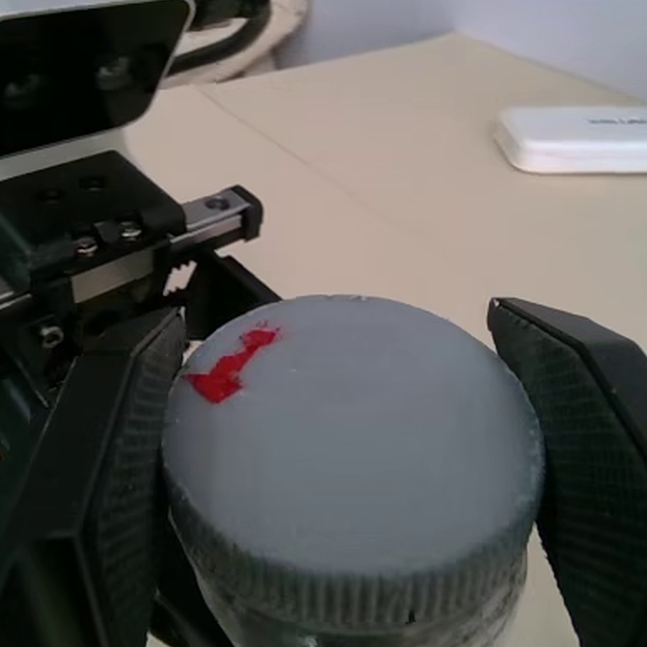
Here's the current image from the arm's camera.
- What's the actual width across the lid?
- About 0.045 m.
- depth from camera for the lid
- Around 0.078 m.
